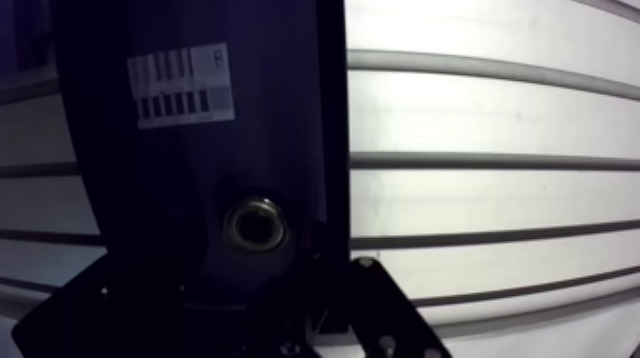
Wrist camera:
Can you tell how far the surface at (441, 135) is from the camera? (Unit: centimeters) ~17.5 cm
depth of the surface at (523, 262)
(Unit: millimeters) ~214 mm
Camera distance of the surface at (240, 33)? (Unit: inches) ~5.8 in
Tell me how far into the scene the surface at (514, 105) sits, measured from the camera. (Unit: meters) ~0.168 m
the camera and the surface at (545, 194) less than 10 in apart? yes
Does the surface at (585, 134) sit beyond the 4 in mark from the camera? yes
